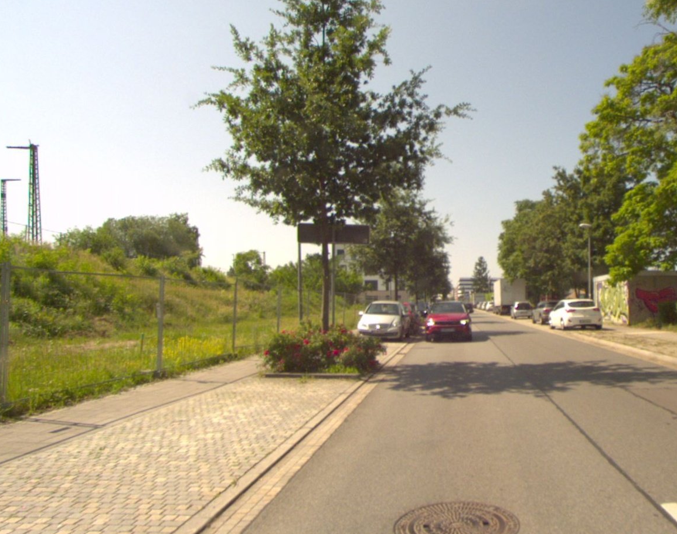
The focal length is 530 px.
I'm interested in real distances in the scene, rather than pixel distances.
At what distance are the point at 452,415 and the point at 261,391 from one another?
4099mm

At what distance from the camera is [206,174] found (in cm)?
1233

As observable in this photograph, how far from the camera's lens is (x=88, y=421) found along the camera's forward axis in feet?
26.5

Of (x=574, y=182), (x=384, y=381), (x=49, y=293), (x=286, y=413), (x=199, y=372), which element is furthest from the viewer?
(x=574, y=182)

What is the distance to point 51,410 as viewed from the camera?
27.7 feet

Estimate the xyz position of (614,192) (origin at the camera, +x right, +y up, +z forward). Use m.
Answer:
(19.77, 5.42, 35.22)

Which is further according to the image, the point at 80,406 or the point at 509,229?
the point at 509,229

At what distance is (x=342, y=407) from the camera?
28.2 feet

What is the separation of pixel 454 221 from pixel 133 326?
15.9 metres

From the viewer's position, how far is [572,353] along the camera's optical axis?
47.4ft

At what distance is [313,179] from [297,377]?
13.8 ft

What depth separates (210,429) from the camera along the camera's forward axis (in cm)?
736

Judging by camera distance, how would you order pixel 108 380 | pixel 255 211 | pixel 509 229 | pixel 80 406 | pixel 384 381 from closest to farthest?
1. pixel 80 406
2. pixel 108 380
3. pixel 384 381
4. pixel 255 211
5. pixel 509 229

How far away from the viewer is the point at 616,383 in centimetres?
898

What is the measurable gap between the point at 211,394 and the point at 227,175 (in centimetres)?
483

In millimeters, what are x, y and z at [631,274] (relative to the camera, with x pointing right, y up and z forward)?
(14861, -345, 24581)

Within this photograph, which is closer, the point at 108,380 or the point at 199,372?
the point at 108,380

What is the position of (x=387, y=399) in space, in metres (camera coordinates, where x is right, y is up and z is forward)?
(0.91, -2.29, 9.07)

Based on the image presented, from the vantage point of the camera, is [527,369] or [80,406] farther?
[527,369]

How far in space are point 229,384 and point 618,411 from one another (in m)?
7.34

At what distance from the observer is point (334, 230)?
1283 cm

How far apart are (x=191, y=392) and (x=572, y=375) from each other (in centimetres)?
749

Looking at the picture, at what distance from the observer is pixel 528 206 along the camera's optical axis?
166 ft
